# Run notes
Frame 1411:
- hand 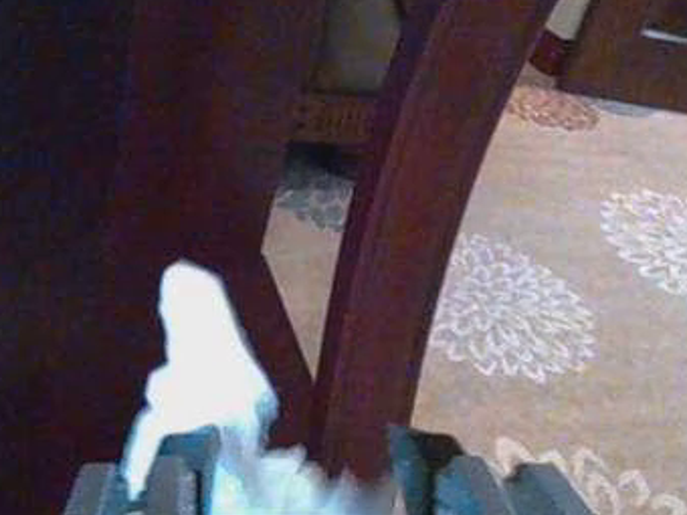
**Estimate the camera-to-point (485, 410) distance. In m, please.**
~0.946m.

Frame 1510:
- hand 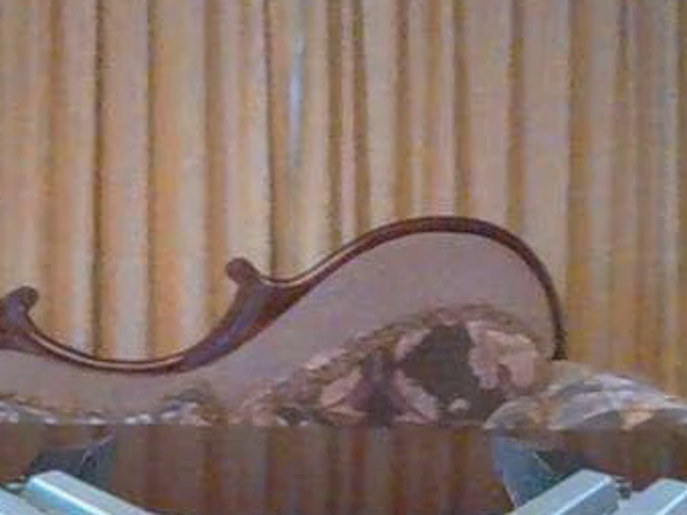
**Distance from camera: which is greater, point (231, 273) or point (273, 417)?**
Point (231, 273).

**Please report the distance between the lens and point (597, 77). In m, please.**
~2.639m.

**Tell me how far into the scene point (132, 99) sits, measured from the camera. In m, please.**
~2.491m.

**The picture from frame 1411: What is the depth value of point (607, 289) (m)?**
~1.237m.

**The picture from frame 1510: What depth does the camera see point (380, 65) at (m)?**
~2.579m.

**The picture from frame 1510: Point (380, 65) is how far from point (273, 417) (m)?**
~1.325m.

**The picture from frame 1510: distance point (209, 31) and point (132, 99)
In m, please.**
~0.330m.

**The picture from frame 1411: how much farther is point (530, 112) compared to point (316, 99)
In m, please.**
~0.623m.

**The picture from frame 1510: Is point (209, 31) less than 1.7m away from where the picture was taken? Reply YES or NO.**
NO.

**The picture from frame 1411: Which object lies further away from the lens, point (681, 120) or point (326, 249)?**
Point (681, 120).

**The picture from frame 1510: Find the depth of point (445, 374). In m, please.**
~1.735m.

